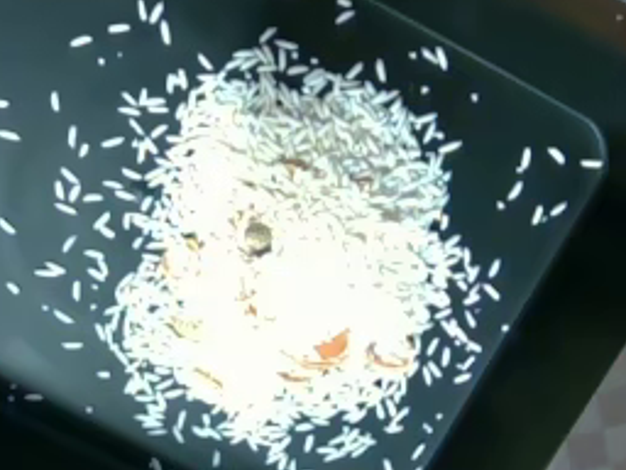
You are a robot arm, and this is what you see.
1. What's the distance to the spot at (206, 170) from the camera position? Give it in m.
I'd estimate 0.24 m.
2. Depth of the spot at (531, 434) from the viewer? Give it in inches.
About 10 in.
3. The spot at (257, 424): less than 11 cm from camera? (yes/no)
No
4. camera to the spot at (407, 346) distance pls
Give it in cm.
The spot at (407, 346) sits about 26 cm away.
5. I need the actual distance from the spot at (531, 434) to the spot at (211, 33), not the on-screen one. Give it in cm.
I'd say 15 cm.
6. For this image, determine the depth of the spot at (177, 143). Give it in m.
About 0.24 m.
